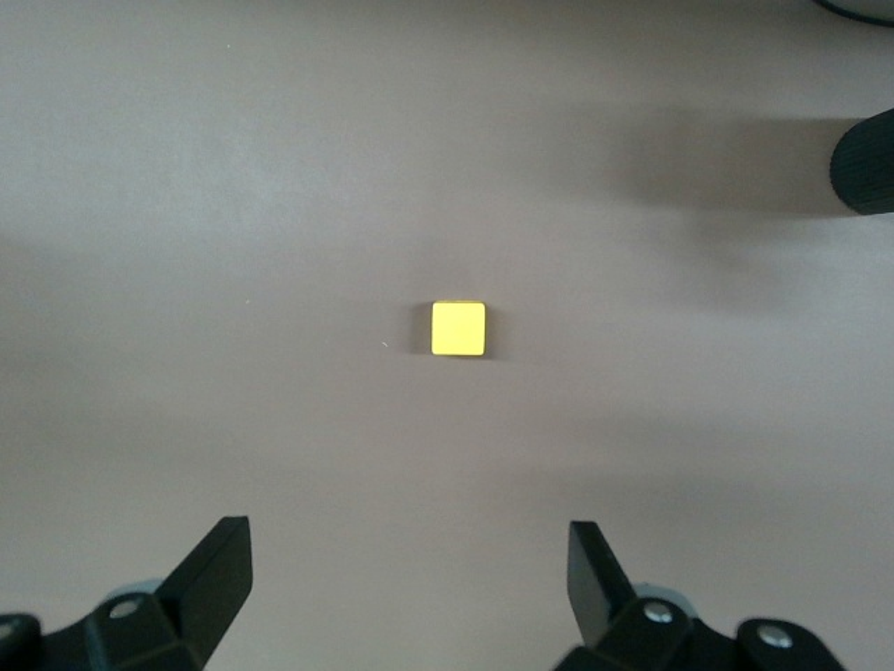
(1) Question for the scene: gripper goes 0.2 m ahead in its facing direction — is the yellow block at <457, 320> still beyond it? Yes or no?
Solution: Yes
(2) I need to line up with the yellow block at <457, 320>. How far sideways in meters?
Solution: Right: 0.021 m
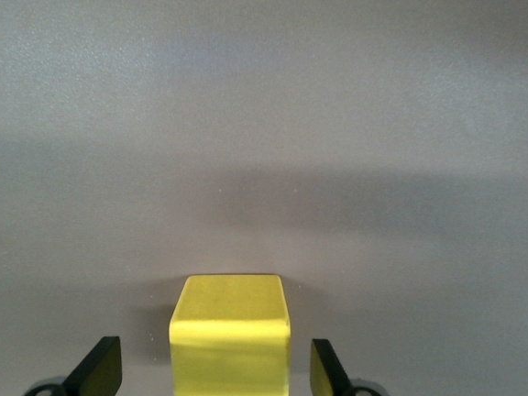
(3) I need to line up with the yellow block at <228, 327>. How far sideways in meters?
Solution: Right: 0.005 m
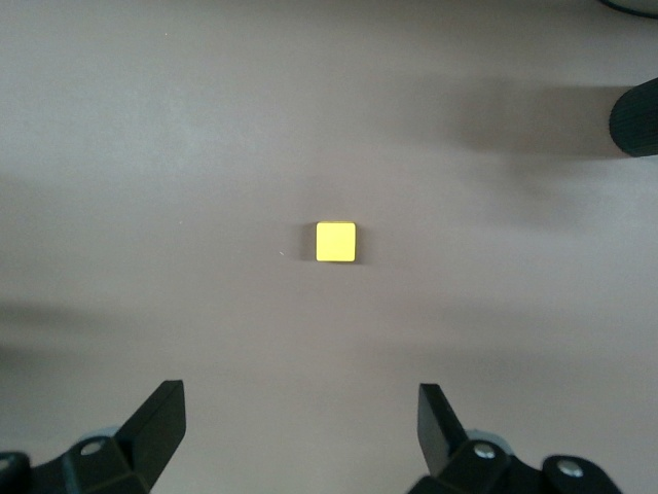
(4) I need to line up with the yellow block at <336, 236>. How far sideways in meters?
Solution: Right: 0.021 m
